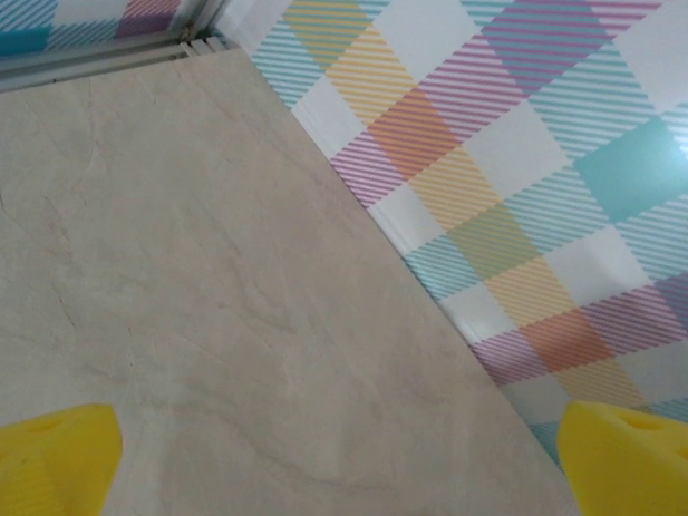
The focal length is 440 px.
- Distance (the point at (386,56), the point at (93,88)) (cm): 32
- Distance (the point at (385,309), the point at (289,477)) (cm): 25
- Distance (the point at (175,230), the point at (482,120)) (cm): 36
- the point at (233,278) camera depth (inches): 17
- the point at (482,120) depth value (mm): 507
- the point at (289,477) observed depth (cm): 39
